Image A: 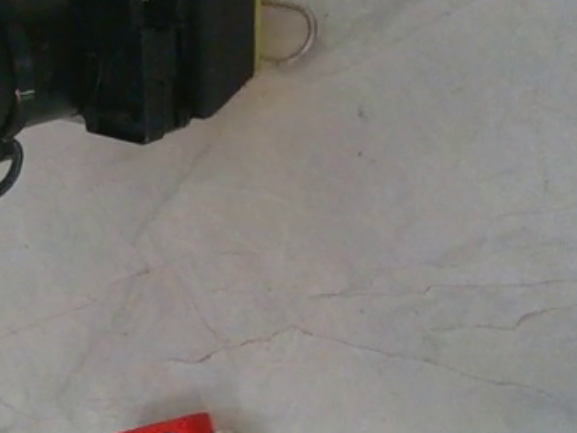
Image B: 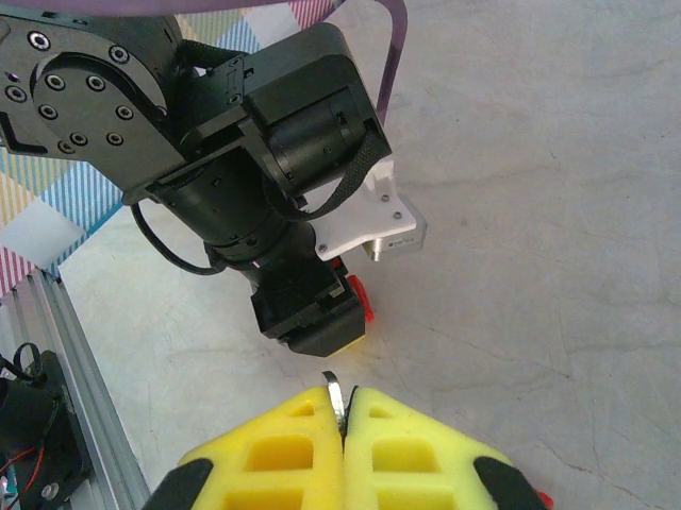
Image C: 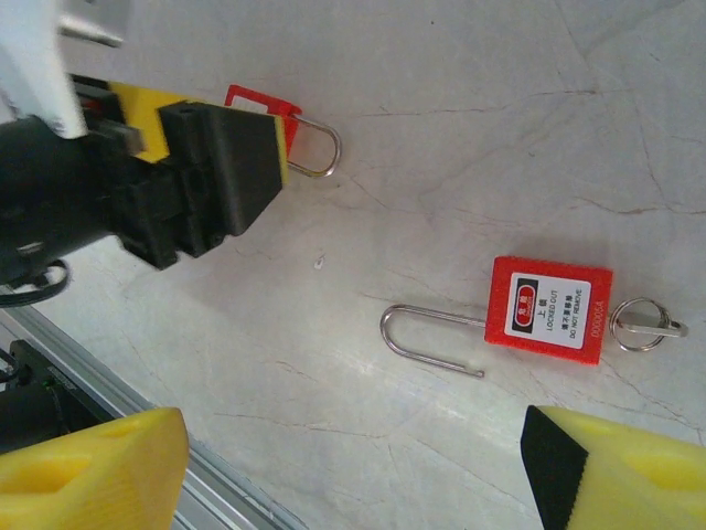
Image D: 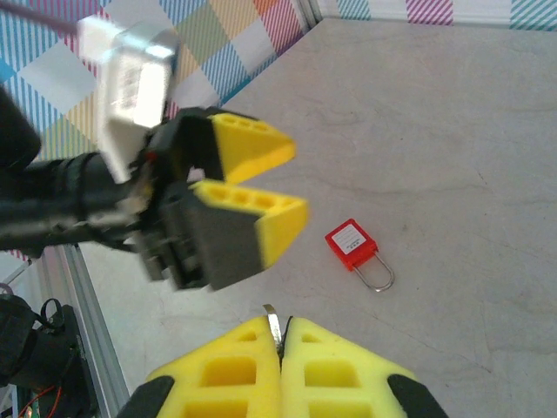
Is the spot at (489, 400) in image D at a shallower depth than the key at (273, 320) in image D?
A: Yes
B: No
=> B
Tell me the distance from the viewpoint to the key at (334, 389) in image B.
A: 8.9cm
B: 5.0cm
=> A
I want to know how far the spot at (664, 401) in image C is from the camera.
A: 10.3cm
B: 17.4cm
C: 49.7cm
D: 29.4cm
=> B
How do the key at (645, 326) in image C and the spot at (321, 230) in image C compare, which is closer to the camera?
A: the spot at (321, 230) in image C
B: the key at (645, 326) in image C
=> B
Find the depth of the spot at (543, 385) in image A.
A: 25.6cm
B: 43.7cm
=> A
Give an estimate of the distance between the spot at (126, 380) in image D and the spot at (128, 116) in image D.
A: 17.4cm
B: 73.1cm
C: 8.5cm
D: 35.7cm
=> D
